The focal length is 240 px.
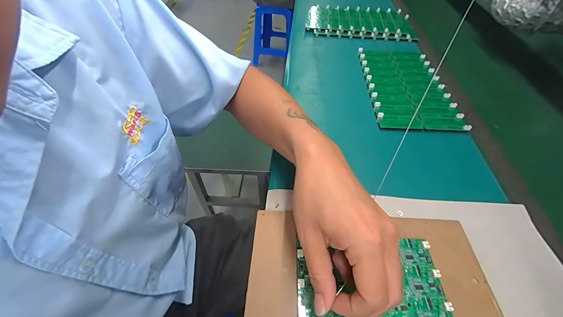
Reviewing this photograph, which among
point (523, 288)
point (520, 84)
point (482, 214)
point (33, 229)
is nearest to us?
point (33, 229)

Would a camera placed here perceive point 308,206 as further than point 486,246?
No

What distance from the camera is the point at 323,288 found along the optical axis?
0.194 metres

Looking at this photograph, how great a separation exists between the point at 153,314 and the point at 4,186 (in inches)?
9.07

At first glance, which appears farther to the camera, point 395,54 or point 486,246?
point 395,54

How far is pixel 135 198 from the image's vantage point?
285mm

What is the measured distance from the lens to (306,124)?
24.9cm

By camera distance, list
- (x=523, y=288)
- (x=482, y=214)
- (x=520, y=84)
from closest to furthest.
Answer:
(x=523, y=288) < (x=482, y=214) < (x=520, y=84)

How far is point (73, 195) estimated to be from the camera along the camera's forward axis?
0.210 m

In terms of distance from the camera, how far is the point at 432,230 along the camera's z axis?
0.279m

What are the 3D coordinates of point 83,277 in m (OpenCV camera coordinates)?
(-0.203, 0.122, 0.249)

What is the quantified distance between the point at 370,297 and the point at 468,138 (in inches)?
12.97

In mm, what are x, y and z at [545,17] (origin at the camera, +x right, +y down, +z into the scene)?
(492, -262, 453)

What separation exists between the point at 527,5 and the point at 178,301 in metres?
0.823

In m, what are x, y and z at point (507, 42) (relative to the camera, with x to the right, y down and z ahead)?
(0.571, -0.293, 0.614)

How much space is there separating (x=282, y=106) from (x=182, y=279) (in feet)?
0.920

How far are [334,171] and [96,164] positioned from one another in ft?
0.701

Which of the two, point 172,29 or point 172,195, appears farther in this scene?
point 172,195

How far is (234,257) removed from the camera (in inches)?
18.38

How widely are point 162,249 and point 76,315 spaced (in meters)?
0.109

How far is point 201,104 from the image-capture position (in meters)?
0.356

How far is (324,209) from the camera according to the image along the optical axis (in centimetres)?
18.9

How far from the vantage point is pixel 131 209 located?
0.285 m
